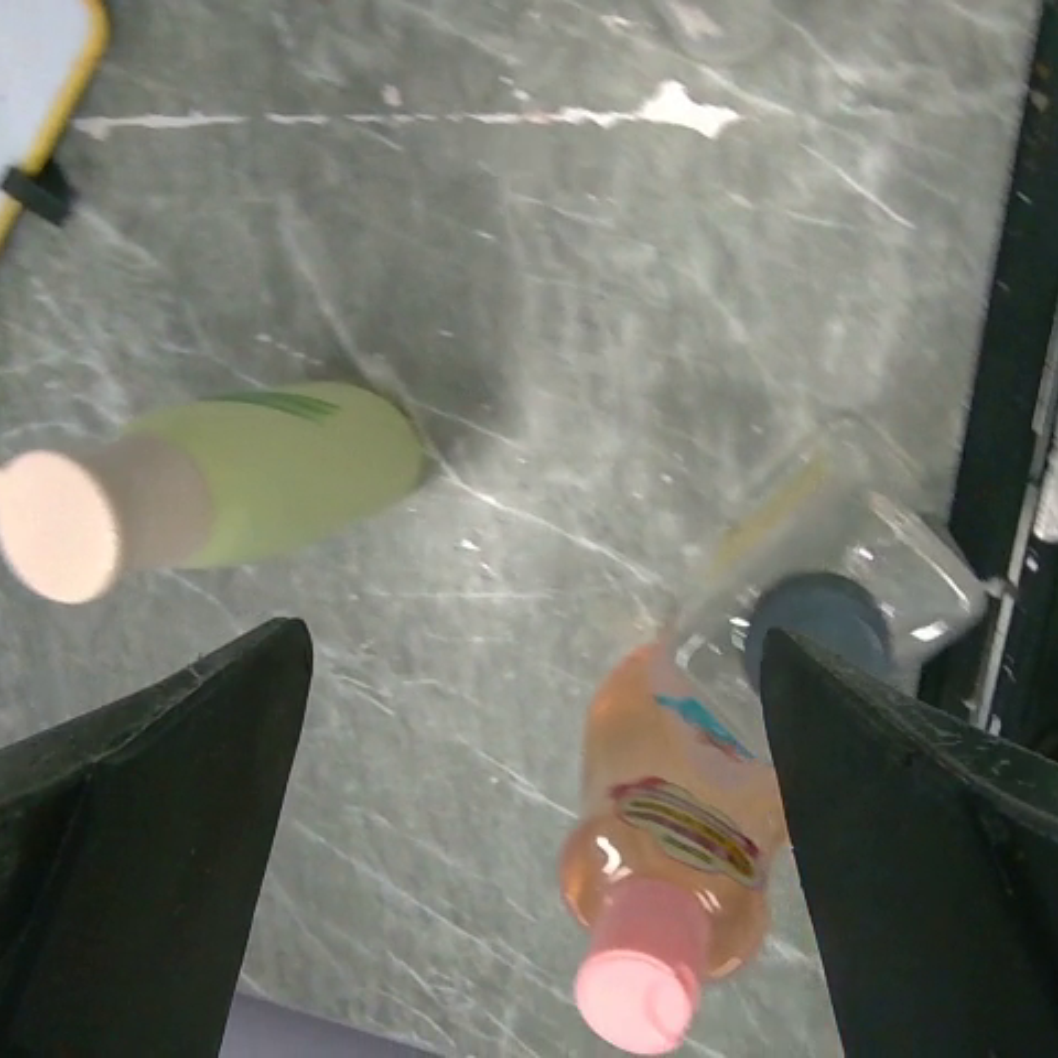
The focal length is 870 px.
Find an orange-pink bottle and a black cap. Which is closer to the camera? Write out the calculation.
Orange-pink bottle: at (666, 854), depth ≈ 23.4 cm
Black cap: at (823, 607), depth ≈ 20.1 cm
Comparison: 20.1 < 23.4
Closer to the camera: black cap
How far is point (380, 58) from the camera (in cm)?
37.8
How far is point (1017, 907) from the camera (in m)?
0.07
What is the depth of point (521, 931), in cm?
46.6
